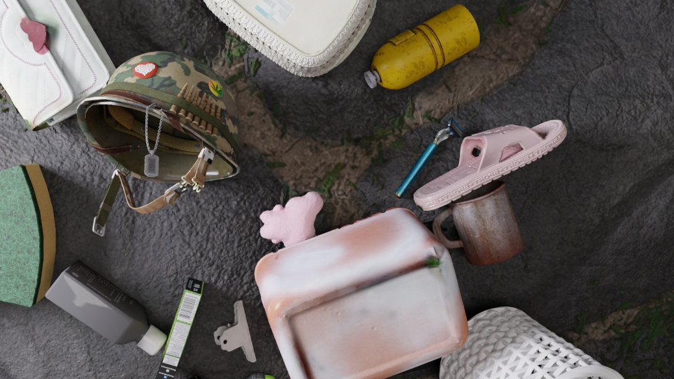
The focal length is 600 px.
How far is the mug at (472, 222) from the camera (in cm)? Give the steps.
Endpoints: (435, 236), (510, 201)
Real size ≈ 12.5 cm
Size in the image = √((510 − 435)² + (236 − 201)²) = 83 px
Distance = focal length × real size / size in the image = 600 × 12.5 / 83 = 90.4 cm
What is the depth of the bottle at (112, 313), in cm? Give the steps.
Endpoints: (57, 277), (161, 349)
Real size ≈ 18.3 cm
Size in the image = √((161 − 57)² + (349 − 277)²) = 126 px
Distance = focal length × real size / size in the image = 600 × 18.3 / 126 = 87.1 cm
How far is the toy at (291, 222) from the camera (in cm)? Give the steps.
Endpoints: (260, 232), (323, 206)
Real size ≈ 10.1 cm
Size in the image = √((323 − 260)² + (232 − 206)²) = 68 px
Distance = focal length × real size / size in the image = 600 × 10.1 / 68 = 89.1 cm
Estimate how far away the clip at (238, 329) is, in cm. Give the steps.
Endpoints: (237, 300), (252, 362)
Real size ≈ 9.9 cm
Size in the image = √((252 − 237)² + (362 − 300)²) = 64 px
Distance = focal length × real size / size in the image = 600 × 9.9 / 64 = 92.8 cm
